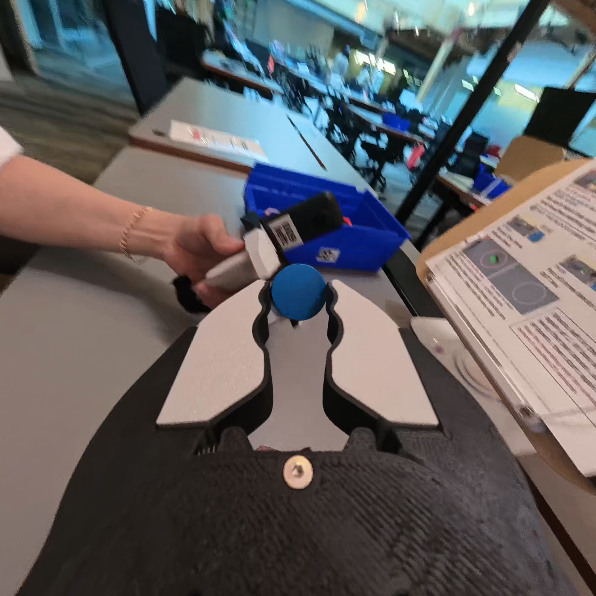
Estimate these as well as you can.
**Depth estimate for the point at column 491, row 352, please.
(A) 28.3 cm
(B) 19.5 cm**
A

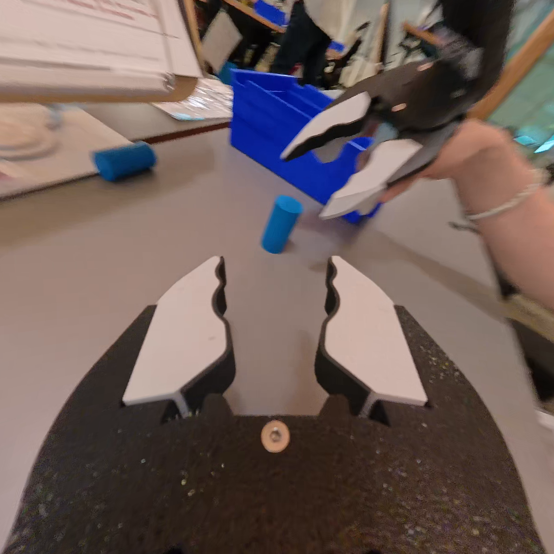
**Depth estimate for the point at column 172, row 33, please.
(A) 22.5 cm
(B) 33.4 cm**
A

